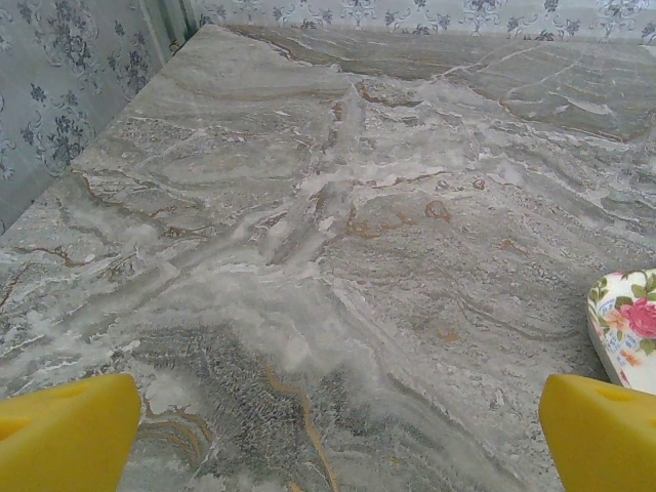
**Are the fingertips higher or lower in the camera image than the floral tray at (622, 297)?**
Lower.

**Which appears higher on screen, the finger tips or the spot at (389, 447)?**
The finger tips.

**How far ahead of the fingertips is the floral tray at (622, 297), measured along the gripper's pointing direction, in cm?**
About 8cm.

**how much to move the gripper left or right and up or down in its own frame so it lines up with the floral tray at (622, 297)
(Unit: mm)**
Right 122mm and down 22mm.

